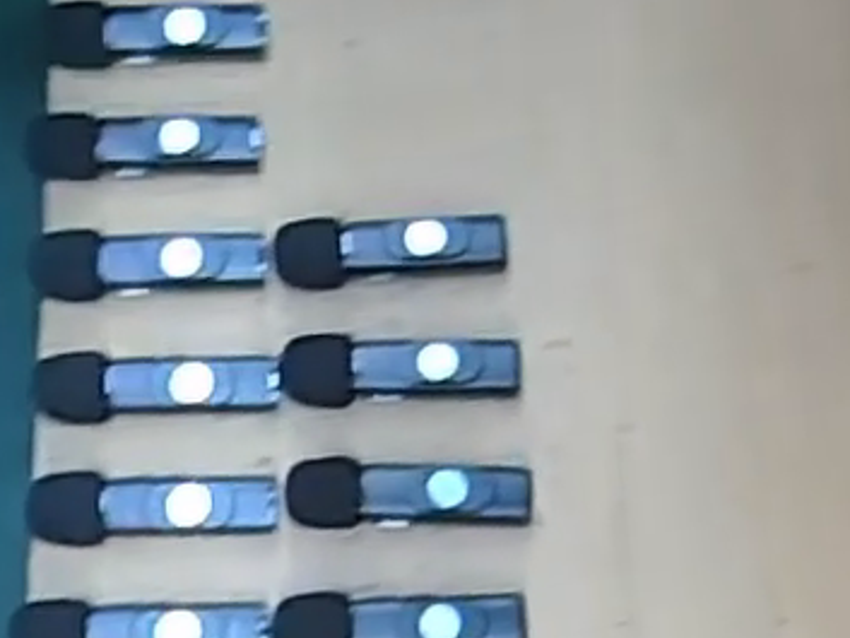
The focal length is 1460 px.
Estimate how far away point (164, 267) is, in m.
0.400
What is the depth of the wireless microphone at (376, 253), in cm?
40.7
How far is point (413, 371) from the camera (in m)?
0.387
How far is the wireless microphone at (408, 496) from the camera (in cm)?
38.5
